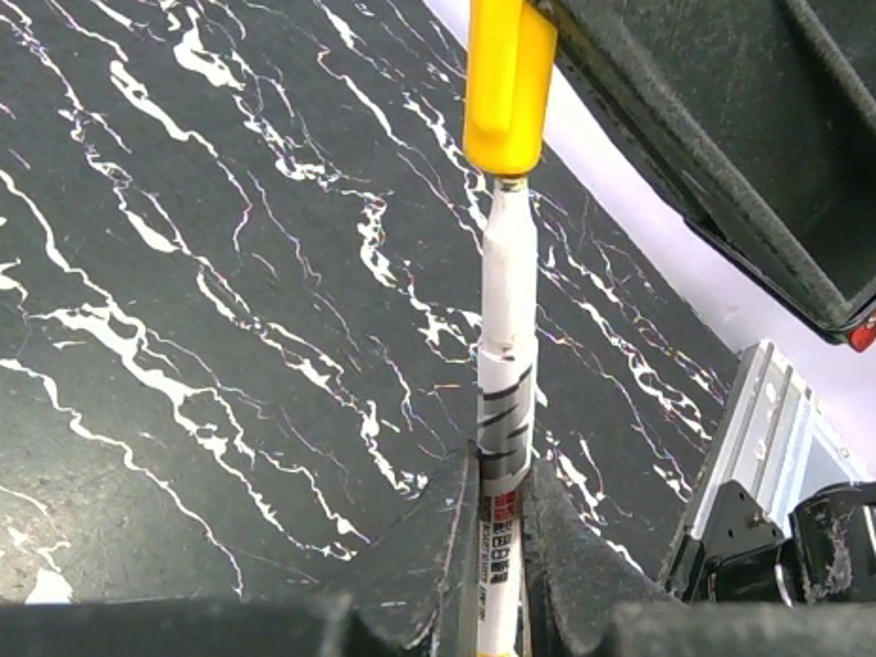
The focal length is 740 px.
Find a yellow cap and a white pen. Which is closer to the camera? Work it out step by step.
Yellow cap: pixel (510, 46), depth: about 8.8 cm
White pen: pixel (499, 399), depth: about 12.5 cm
Compare the depths: 8.8 < 12.5
Closer to the camera: yellow cap
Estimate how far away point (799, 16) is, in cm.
9.8
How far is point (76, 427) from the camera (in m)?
0.29
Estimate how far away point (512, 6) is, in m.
0.09
